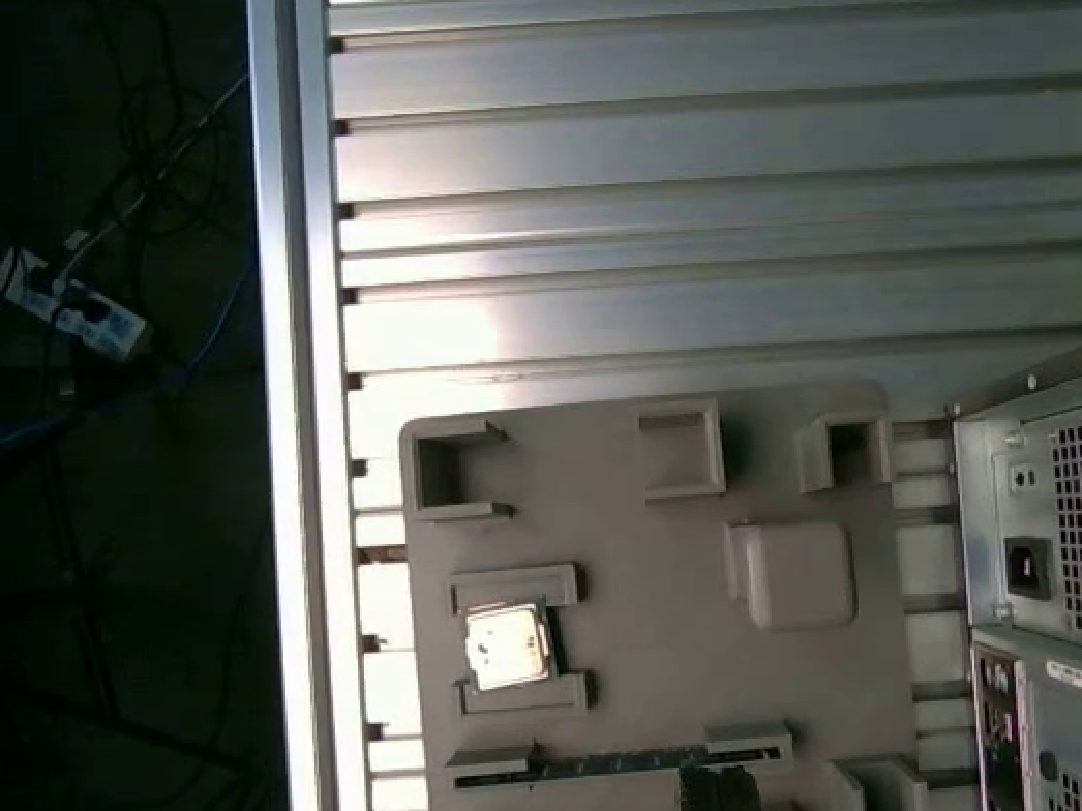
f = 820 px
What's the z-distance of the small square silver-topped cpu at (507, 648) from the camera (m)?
About 0.347 meters
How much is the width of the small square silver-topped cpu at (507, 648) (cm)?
About 3.6 centimeters
